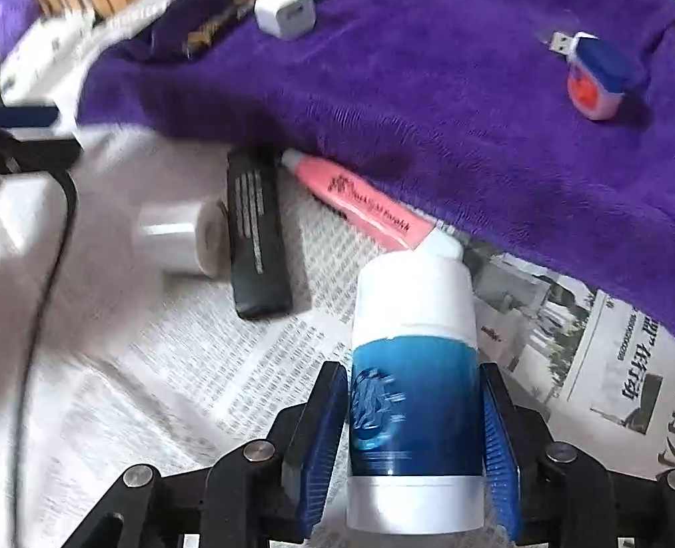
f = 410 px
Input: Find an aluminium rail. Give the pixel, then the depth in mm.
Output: no aluminium rail visible
Input: Locate a white roll and estimate the distance from the camera (mm).
Output: (178, 236), 142 mm
Input: Give me the depth of the pink tube. (Unit: mm)
Output: 151
Input: Point to the black tube.
Output: (256, 233)
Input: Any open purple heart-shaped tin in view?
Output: no
